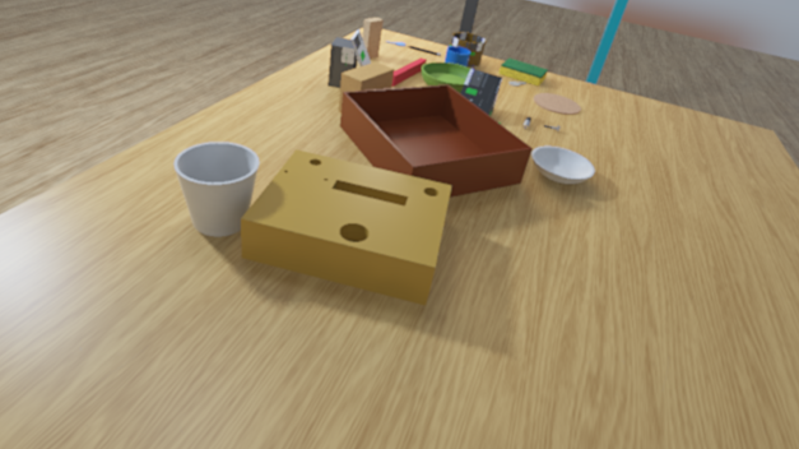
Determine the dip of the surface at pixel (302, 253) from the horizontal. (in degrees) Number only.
90
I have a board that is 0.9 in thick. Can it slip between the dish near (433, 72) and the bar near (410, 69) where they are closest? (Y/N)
N
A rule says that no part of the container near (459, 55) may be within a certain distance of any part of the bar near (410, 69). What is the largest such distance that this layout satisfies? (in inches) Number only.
2.1
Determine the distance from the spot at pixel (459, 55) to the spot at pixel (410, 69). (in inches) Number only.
5.3
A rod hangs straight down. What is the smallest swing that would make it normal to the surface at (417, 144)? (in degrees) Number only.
0
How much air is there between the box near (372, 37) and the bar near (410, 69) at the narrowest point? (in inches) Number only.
3.9
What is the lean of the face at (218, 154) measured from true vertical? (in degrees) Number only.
10
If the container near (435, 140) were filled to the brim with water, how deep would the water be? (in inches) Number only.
2.4
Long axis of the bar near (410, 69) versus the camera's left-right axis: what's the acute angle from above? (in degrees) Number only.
61
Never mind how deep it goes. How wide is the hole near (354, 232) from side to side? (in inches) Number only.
1.3
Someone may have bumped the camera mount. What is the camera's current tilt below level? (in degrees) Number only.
37
